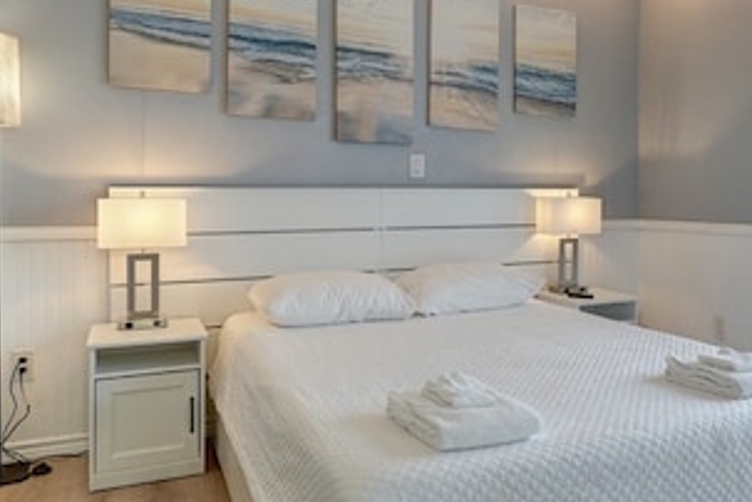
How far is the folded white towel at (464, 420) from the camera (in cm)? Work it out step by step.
Endpoints: (387, 416), (540, 427)
Real size ≈ 34.3 cm
Apparent size = √((540 - 387)² + (427 - 416)²) = 153 px
Focal length ≈ 650 px
Distance from the camera = focal length × real size / apparent size = 650 × 34.3 / 153 = 145.7 cm
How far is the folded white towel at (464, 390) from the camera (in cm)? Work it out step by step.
Endpoints: (419, 392), (492, 388)
Real size ≈ 17.4 cm
Apparent size = √((492 - 419)² + (392 - 388)²) = 73 px
Distance from the camera = focal length × real size / apparent size = 650 × 17.4 / 73 = 154.9 cm
